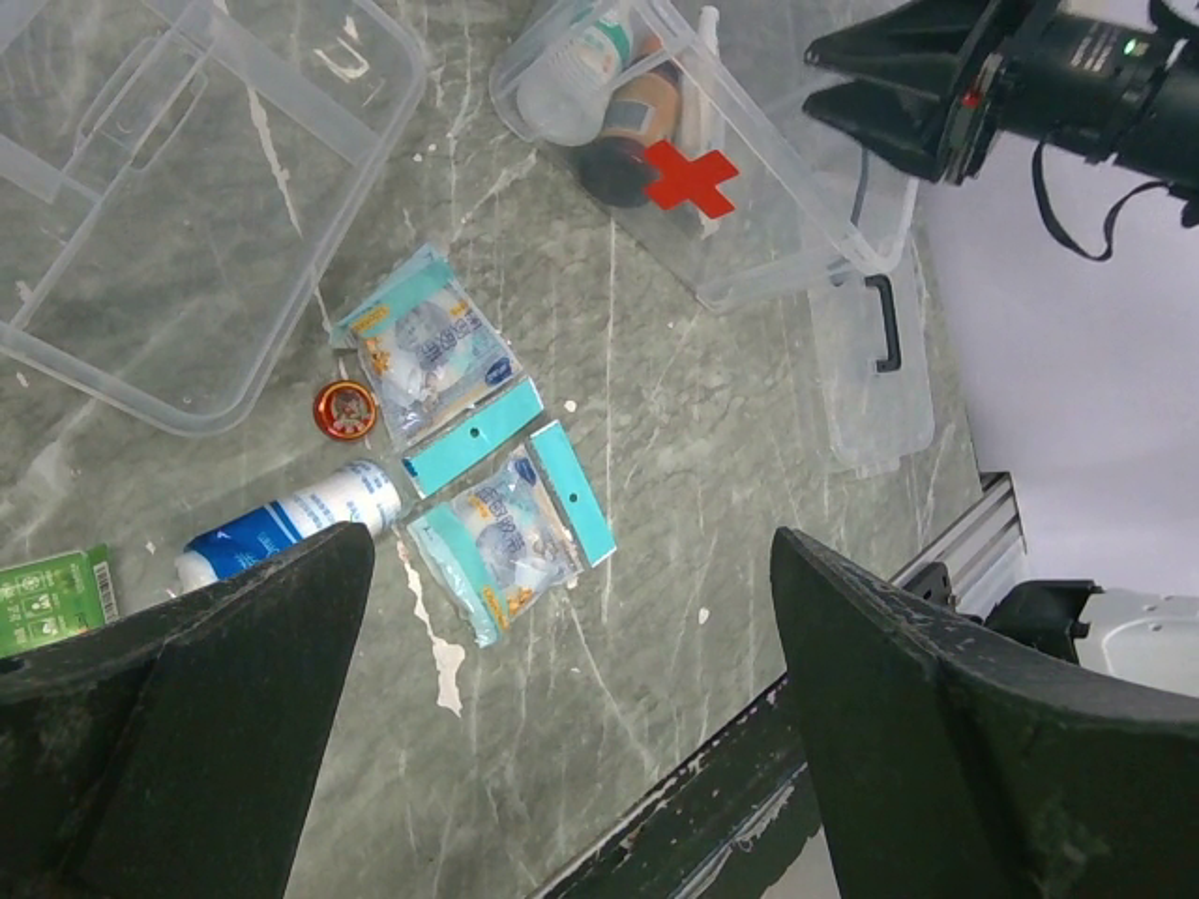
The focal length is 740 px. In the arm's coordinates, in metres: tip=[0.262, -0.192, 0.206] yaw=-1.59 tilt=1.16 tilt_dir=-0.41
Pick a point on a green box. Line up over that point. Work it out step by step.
Green box: pixel (47, 596)
Going straight down, the gripper lands at: (290, 550)
Gap right in the image ~ -0.081 m
Gap up in the image ~ -0.016 m
Image right, in the arm's axes = (cos(yaw), sin(yaw)) = (cos(-1.59), sin(-1.59)) = (-0.019, -1.000)
Image up, in the arm's axes = (-sin(yaw), cos(yaw)) = (1.000, -0.019)
Move = gap right * image right + gap up * image up = -0.081 * (-0.019, -1.000) + (-0.016) * (1.000, -0.019) = (-0.014, 0.081) m
Goal = tip + move = (0.262, -0.192) + (-0.014, 0.081) = (0.248, -0.111) m
Length of the move = sqrt((-0.014)**2 + 0.081**2) = 0.082 m
Lined up to begin with (within 0.02 m)? 0.082 >= 0.02, so no
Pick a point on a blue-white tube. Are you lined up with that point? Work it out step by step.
Blue-white tube: pixel (283, 527)
Going straight down, the gripper lands at: (290, 550)
Gap right in the image ~ -0.012 m
Gap up in the image ~ 0.009 m
Image right, in the arm's axes = (cos(yaw), sin(yaw)) = (cos(-1.59), sin(-1.59)) = (-0.019, -1.000)
Image up, in the arm's axes = (-sin(yaw), cos(yaw)) = (1.000, -0.019)
Move = gap right * image right + gap up * image up = -0.012 * (-0.019, -1.000) + 0.009 * (1.000, -0.019) = (0.009, 0.012) m
Goal = tip + move = (0.262, -0.192) + (0.009, 0.012) = (0.271, -0.180) m
Length of the move = sqrt(0.009**2 + 0.012**2) = 0.015 m
Lined up (within 0.02 m)? 0.015 < 0.02, so yes
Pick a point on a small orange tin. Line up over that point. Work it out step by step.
Small orange tin: pixel (347, 405)
Going straight down, the gripper lands at: (290, 550)
Gap right in the image ~ 0.018 m
Gap up in the image ~ 0.061 m
Image right, in the arm's axes = (cos(yaw), sin(yaw)) = (cos(-1.59), sin(-1.59)) = (-0.019, -1.000)
Image up, in the arm's axes = (-sin(yaw), cos(yaw)) = (1.000, -0.019)
Move = gap right * image right + gap up * image up = 0.018 * (-0.019, -1.000) + 0.061 * (1.000, -0.019) = (0.061, -0.019) m
Goal = tip + move = (0.262, -0.192) + (0.061, -0.019) = (0.323, -0.211) m
Length of the move = sqrt(0.061**2 + (-0.019)**2) = 0.064 m
Lined up to begin with (within 0.02 m)? 0.064 >= 0.02, so no
